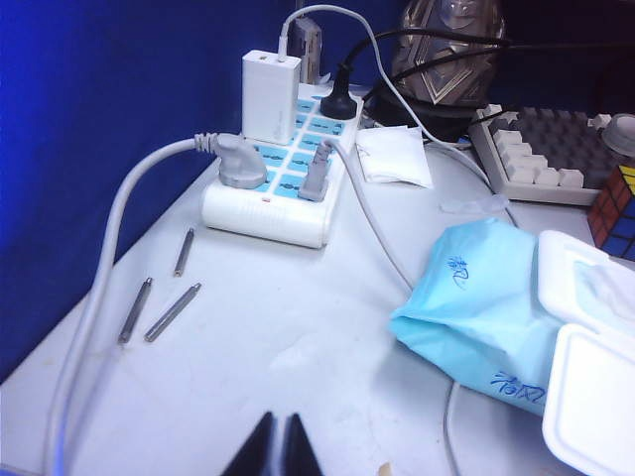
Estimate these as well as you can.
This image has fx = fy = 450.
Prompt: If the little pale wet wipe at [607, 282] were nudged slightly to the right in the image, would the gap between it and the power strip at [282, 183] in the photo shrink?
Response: no

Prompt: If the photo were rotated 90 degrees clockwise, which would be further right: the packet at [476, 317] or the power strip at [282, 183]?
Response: the power strip

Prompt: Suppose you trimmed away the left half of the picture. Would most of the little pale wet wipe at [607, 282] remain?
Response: yes

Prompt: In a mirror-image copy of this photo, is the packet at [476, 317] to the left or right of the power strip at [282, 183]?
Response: left

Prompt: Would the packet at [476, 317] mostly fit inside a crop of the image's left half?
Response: no

